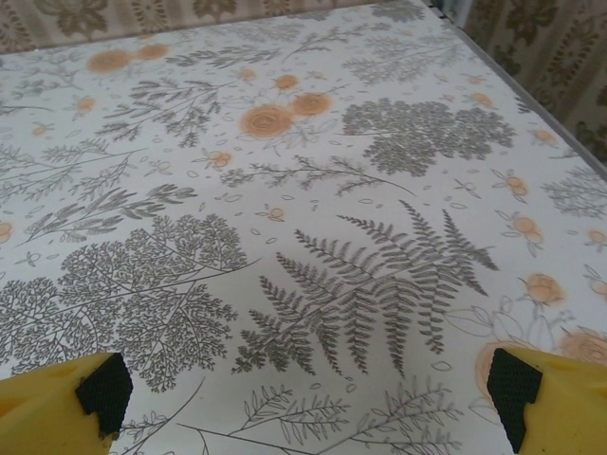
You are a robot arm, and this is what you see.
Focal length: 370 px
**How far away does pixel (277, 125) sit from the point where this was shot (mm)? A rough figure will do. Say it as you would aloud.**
two hundred ninety millimetres

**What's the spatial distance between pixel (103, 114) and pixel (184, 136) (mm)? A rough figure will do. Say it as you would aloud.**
seventy-nine millimetres

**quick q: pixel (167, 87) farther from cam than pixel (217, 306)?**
yes

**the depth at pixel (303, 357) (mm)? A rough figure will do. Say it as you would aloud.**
one hundred eighty-five millimetres

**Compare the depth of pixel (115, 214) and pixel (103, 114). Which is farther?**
pixel (103, 114)

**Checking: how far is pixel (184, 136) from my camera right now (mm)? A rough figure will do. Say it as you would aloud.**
two hundred eighty-four millimetres

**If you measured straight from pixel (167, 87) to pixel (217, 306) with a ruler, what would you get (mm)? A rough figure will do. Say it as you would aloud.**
two hundred nineteen millimetres

